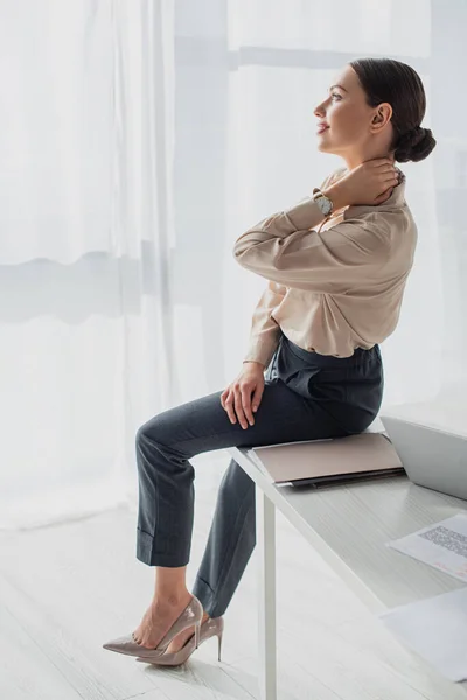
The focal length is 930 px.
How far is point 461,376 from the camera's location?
3510mm

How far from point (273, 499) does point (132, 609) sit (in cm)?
98

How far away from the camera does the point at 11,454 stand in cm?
289

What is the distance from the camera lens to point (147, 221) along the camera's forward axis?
2910 mm

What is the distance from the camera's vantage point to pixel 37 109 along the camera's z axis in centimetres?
272

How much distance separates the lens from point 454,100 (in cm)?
335

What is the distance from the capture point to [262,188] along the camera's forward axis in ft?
10.1

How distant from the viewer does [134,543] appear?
8.91ft

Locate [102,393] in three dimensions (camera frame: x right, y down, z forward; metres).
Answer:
(-0.42, 0.14, 2.97)

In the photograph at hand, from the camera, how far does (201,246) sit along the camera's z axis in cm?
302

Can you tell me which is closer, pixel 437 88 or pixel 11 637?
pixel 11 637

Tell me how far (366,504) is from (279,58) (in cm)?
201

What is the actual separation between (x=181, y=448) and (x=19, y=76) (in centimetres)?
139

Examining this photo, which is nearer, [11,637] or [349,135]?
[349,135]

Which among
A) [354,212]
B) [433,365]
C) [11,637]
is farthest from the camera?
[433,365]

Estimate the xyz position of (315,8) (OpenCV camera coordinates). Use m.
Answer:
(0.27, -1.12, 3.05)

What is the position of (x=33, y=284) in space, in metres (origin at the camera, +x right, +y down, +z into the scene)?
(-0.61, -0.20, 2.81)

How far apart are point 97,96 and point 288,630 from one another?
5.38ft

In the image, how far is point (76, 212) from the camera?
2824mm

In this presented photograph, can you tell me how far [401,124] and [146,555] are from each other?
1.00 metres

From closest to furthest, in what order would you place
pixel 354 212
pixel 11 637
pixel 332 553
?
pixel 332 553
pixel 354 212
pixel 11 637

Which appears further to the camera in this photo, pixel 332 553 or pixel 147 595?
pixel 147 595

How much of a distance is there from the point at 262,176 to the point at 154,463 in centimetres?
147
